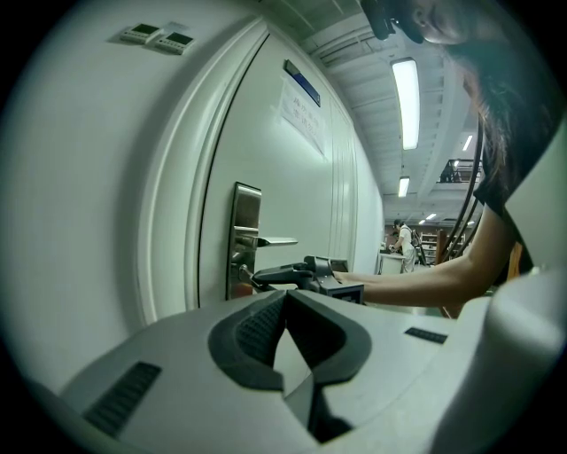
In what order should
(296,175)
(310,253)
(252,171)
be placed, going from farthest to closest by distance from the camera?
(310,253) > (296,175) > (252,171)

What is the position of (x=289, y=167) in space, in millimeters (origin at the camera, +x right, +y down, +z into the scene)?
(15, -192, 413)

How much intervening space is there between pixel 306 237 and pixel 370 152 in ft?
7.556

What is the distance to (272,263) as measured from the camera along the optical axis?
14.80 inches

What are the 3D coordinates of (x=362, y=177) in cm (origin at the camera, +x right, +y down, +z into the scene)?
(83.0, -51.6, 126.1)

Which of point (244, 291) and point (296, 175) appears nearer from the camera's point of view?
point (244, 291)

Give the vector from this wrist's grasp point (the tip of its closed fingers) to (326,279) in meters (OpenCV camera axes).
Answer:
(0.058, 0.031, 0.087)

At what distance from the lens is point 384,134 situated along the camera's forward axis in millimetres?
1423

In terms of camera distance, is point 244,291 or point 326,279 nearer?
point 326,279

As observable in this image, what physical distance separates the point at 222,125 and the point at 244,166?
0.361ft

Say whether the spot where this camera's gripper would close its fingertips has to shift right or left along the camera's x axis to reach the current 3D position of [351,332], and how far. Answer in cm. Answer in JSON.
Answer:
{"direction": "right", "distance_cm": 2.4}

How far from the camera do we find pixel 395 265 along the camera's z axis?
7.187 ft

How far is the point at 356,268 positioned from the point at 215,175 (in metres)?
1.347

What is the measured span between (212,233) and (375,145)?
252.6cm

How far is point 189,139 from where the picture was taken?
0.190 meters

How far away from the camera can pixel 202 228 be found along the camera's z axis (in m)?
0.238

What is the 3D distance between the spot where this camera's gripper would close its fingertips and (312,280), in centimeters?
12.6

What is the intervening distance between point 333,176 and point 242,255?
611mm

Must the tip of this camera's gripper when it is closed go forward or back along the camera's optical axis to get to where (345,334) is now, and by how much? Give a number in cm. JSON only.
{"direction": "back", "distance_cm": 6.0}

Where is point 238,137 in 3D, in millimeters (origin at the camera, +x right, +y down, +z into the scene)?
(-111, -214, 281)

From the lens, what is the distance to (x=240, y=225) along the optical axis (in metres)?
0.288

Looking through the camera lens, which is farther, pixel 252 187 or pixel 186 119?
pixel 252 187

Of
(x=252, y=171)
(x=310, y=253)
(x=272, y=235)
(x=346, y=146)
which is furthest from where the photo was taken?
(x=346, y=146)

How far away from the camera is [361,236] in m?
1.231

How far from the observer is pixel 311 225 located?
51.6 cm

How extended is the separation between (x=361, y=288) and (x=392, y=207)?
164.07 inches

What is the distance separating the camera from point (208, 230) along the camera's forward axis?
24.7 cm
